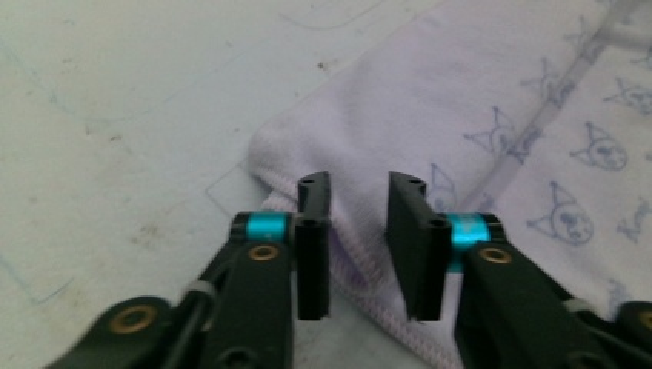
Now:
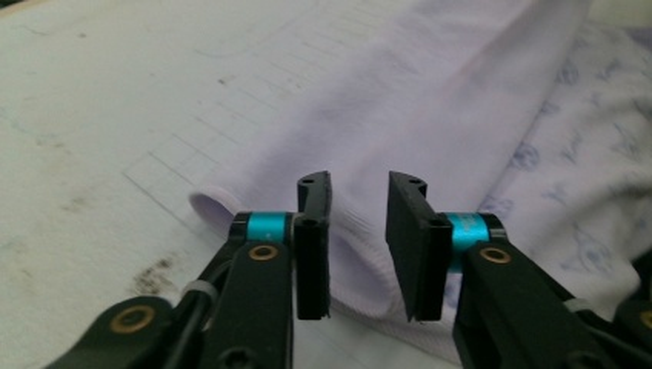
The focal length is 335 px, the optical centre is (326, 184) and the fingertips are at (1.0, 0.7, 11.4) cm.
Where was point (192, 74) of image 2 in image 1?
[282, 50]
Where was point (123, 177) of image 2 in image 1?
[207, 199]
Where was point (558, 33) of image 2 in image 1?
out of view
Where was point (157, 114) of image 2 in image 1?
[242, 105]
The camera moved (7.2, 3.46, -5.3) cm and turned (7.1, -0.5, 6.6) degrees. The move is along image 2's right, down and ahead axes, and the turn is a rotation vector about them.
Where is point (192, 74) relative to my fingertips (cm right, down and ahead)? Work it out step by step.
Same point in image 1: (282, 50)
Lens distortion: small
Without the rotation = (282, 50) rotated by (-7.1, 0.5, -6.6) degrees = (274, 102)
Shift in x = 274 - 192 = 82 px
Pixels from centre = 274 - 326 = -52 px
Depth = (focal length × move right - pixels from centre × move ahead) / shift = (335 × 7.2 - (-52) × (-5.3)) / 82 = (2412 - 275.6) / 82 = 2136.4 / 82 = 26.1 cm
Right of the camera = (x - centre x) × depth / focal length = (192 - 326) × 26.1 / 335 = -10.4 cm
Down from the camera = (y - centre y) × depth / focal length = (74 - 184) × 26.1 / 335 = -8.6 cm
Offset = (right, down, depth) - fingertips = (-10.4, -8.6, 26.1) - (1.0, 0.7, 11.4) = (-11.4, -9.3, 14.7) cm
Is that point where the fingertips would close? no
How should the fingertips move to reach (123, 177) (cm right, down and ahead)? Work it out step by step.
Same point in image 1: (207, 199)
Lens distortion: small
Without the rotation = (207, 199) rotated by (-7.1, 0.5, -6.6) degrees = (213, 255)
Shift in x = 213 - 123 = 90 px
Pixels from centre = 213 - 326 = -113 px
Depth = (focal length × move right - pixels from centre × move ahead) / shift = (335 × 7.2 - (-113) × (-5.3)) / 90 = (2412 - 598.9) / 90 = 1813.1 / 90 = 20.1 cm
Right of the camera = (x - centre x) × depth / focal length = (123 - 326) × 20.1 / 335 = -12.2 cm
Down from the camera = (y - centre y) × depth / focal length = (177 - 184) × 20.1 / 335 = -0.4 cm
Offset = (right, down, depth) - fingertips = (-12.2, -0.4, 20.1) - (1.0, 0.7, 11.4) = (-13.2, -1.1, 8.7) cm
Is that point where the fingertips would close? no
